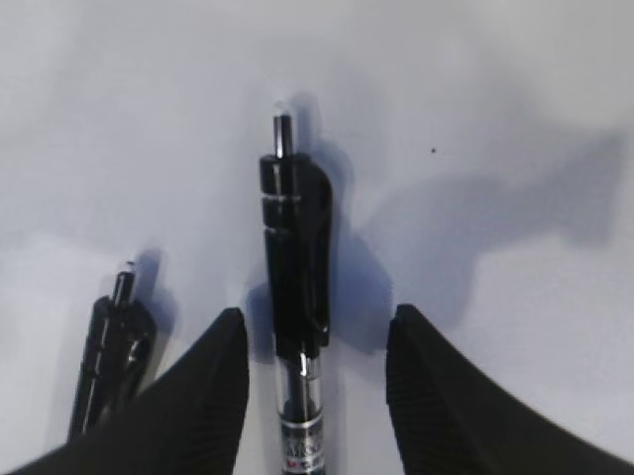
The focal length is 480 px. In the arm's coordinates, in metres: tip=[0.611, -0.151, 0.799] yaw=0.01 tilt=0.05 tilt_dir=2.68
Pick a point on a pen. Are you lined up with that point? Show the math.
Pen: pixel (295, 187)
Spot straight below the gripper: (314, 320)
Offset right in the image ≈ -0.005 m
Offset up in the image ≈ 0.036 m
Image right, in the arm's axes = (cos(yaw), sin(yaw)) = (cos(0.01), sin(0.01)) = (1.000, 0.010)
Image up, in the arm's axes = (-sin(yaw), cos(yaw)) = (-0.010, 1.000)
Move = offset right × image right + offset up × image up = -0.005 × (1.000, 0.010) + 0.036 × (-0.010, 1.000) = (-0.005, 0.036) m
Target = tip + move = (0.611, -0.151) + (-0.005, 0.036) = (0.606, -0.115) m
Length of the move = √((-0.005)² + 0.036²) = 0.036 m
Lined up (within 0.02 m)? 0.036 ≥ 0.02, so no
